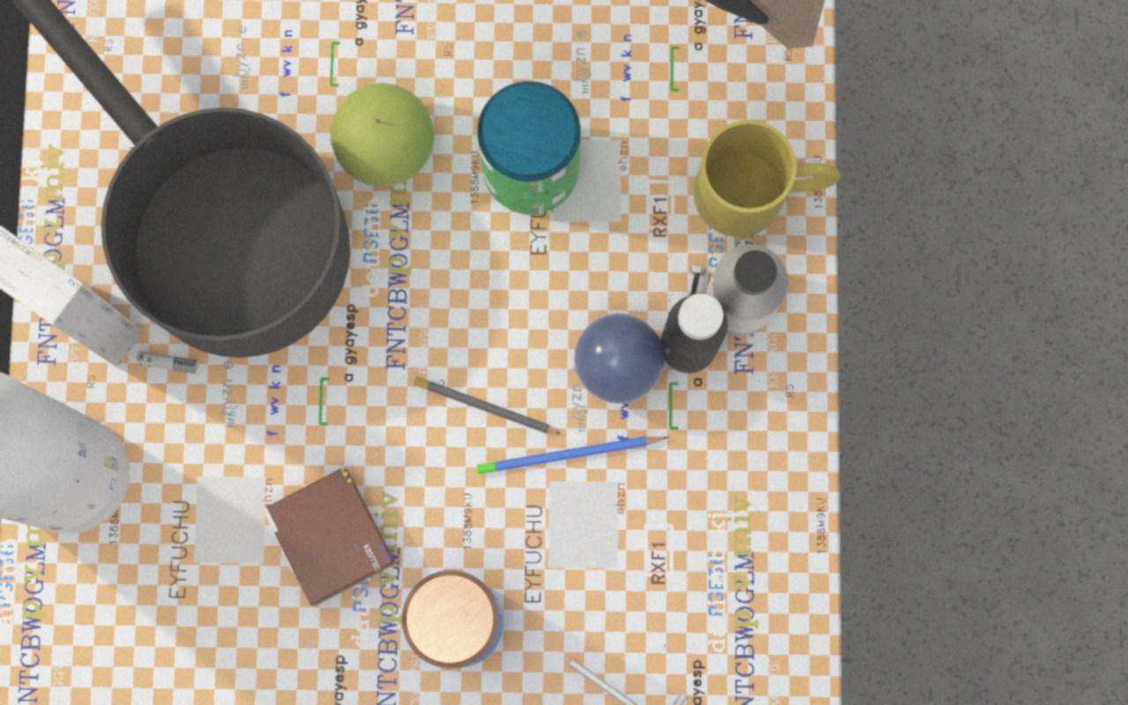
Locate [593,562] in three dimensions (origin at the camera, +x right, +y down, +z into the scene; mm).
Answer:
(22, 156, 1423)

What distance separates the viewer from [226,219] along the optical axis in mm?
1459

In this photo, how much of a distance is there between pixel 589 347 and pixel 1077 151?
1.068m

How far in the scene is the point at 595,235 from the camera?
1.462 m

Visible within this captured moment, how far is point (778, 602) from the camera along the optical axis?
4.654ft

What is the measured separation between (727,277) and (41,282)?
1.542ft

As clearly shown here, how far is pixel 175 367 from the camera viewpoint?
4.709 feet

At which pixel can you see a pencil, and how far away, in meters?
(484,405), 1.434 meters

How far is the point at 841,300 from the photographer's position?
2224mm

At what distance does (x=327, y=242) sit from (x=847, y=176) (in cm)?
95.0

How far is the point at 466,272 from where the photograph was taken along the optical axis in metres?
1.457

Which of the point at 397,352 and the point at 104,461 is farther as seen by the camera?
the point at 397,352

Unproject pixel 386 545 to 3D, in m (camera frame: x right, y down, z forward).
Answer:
(-0.131, 0.142, 1.412)

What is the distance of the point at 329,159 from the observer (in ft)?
4.824

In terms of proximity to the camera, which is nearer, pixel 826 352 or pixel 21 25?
pixel 826 352

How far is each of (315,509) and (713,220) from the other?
36.5 centimetres

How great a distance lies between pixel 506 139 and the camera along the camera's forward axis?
136.0 centimetres

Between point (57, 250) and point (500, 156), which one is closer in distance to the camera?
point (500, 156)
